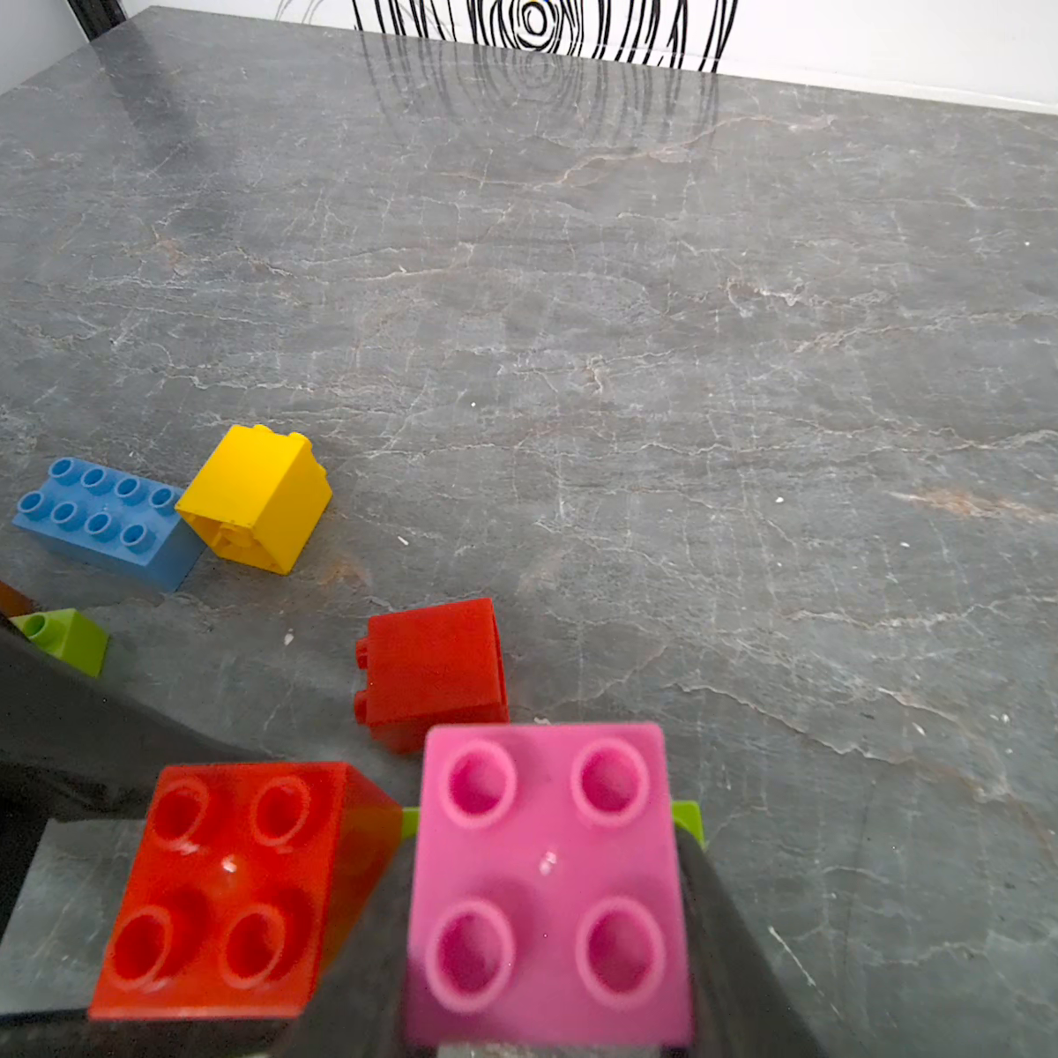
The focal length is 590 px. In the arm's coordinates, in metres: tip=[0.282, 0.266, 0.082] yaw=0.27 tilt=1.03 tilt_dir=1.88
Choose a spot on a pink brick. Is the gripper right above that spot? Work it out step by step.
Pink brick: at (541, 870)
Where the gripper would land: (547, 864)
Error right in the image ≈ 0.000 m
Error up in the image ≈ -0.003 m
Image right, in the arm's axes = (cos(yaw), sin(yaw)) = (cos(0.27), sin(0.27)) = (0.964, 0.267)
Image up, in the arm's axes = (-sin(yaw), cos(yaw)) = (-0.267, 0.964)
Move = error right × image right + error up × image up = 0.000 × (0.964, 0.267) + (-0.003) × (-0.267, 0.964) = (0.001, -0.003) m
New position = tip + move = (0.282, 0.266) + (0.001, -0.003) = (0.283, 0.263) m
Distance to move = √(0.001² + (-0.003)²) = 0.003 m
Lined up (within 0.02 m)? 0.003 < 0.02, so yes
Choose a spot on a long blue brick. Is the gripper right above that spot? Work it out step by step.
Long blue brick: at (103, 516)
Where the gripper would land: (547, 864)
Error right in the image ≈ -0.169 m
Error up in the image ≈ 0.111 m
Image right, in the arm's axes = (cos(yaw), sin(yaw)) = (cos(0.27), sin(0.27)) = (0.964, 0.267)
Image up, in the arm's axes = (-sin(yaw), cos(yaw)) = (-0.267, 0.964)
Move = error right × image right + error up × image up = -0.169 × (0.964, 0.267) + 0.111 × (-0.267, 0.964) = (-0.193, 0.062) m
New position = tip + move = (0.282, 0.266) + (-0.193, 0.062) = (0.089, 0.328) m
Distance to move = √((-0.193)² + 0.062²) = 0.203 m
Lined up (within 0.02 m)? 0.203 ≥ 0.02, so no
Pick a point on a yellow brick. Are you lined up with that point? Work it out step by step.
Yellow brick: at (255, 499)
Where the gripper would land: (547, 864)
Error right in the image ≈ -0.108 m
Error up in the image ≈ 0.110 m
Image right, in the arm's axes = (cos(yaw), sin(yaw)) = (cos(0.27), sin(0.27)) = (0.964, 0.267)
Image up, in the arm's axes = (-sin(yaw), cos(yaw)) = (-0.267, 0.964)
Move = error right × image right + error up × image up = -0.108 × (0.964, 0.267) + 0.110 × (-0.267, 0.964) = (-0.133, 0.077) m
New position = tip + move = (0.282, 0.266) + (-0.133, 0.077) = (0.149, 0.343) m
Distance to move = √((-0.133)² + 0.077²) = 0.154 m
Lined up (within 0.02 m)? 0.154 ≥ 0.02, so no
